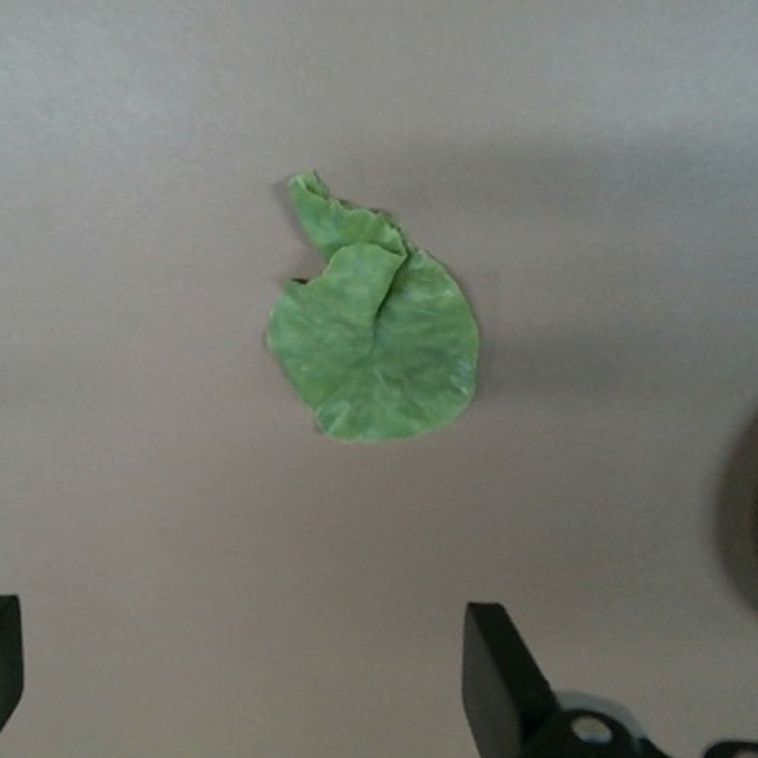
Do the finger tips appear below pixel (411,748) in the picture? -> no
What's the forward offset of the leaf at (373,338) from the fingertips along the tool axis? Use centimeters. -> 23.2 cm
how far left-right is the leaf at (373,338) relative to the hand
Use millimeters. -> 53 mm right
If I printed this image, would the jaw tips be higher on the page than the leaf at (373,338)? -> no
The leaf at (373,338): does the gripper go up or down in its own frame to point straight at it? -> up
